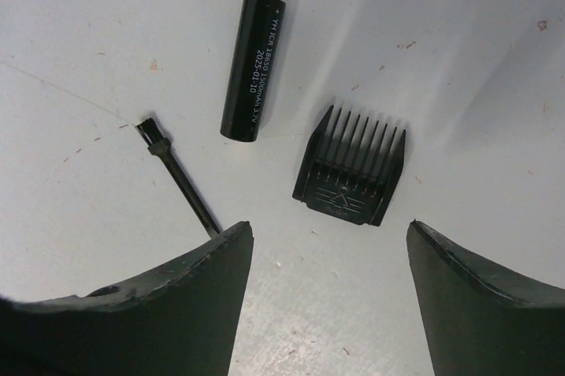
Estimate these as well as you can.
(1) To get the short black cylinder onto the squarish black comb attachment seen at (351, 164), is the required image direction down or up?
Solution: down
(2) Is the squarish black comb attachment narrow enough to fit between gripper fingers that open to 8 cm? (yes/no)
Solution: yes
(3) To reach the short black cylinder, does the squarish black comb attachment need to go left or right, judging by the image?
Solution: left
